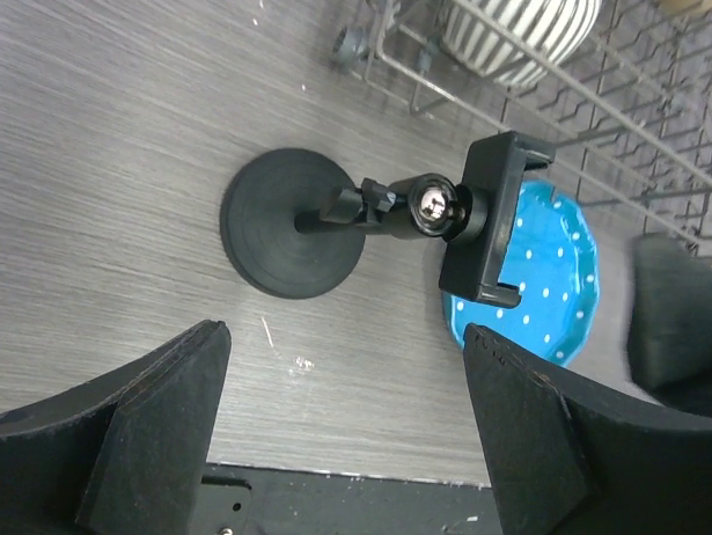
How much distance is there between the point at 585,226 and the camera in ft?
1.488

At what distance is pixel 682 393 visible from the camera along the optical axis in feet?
0.694

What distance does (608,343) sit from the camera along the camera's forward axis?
510 millimetres

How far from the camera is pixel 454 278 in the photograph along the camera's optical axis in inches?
8.00

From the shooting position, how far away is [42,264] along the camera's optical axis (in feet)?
0.900

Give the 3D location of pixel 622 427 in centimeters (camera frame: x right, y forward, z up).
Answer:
(3.6, 6.1, -2.2)

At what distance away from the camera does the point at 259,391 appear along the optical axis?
1.106 ft

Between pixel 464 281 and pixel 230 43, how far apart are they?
0.810 feet

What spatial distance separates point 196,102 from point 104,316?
156mm

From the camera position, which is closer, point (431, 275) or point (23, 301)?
point (23, 301)

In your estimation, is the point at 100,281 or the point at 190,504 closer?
the point at 190,504

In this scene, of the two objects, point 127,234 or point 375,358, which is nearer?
point 127,234

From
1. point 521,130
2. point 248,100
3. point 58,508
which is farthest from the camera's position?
point 521,130

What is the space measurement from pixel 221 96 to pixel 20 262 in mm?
166

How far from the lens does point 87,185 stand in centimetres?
28.4

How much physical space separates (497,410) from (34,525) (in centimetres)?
9.4

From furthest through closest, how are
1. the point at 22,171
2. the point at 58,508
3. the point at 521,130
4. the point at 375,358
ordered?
the point at 521,130 → the point at 375,358 → the point at 22,171 → the point at 58,508

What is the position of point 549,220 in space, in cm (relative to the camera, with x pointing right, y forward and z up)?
(19.2, 45.0, 4.6)

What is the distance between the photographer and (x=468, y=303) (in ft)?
1.348

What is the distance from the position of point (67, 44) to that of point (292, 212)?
0.172 meters

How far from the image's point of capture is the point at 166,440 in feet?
0.313

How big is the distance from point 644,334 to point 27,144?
351mm

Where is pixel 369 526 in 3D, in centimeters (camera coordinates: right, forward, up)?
(1.2, 38.0, -21.9)
